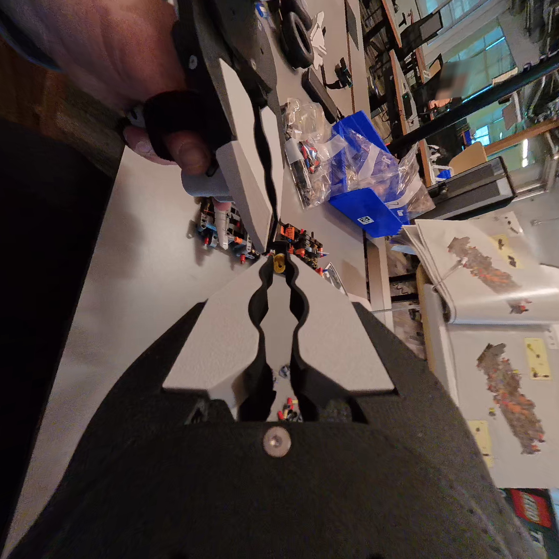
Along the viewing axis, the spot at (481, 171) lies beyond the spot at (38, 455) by 60.9 cm.
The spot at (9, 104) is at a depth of 53.1 cm.
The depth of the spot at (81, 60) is 13.9 cm.
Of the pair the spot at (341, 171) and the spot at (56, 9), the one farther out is the spot at (341, 171).
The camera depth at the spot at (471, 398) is 37.7 cm.
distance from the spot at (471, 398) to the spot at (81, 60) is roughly 58.3 cm
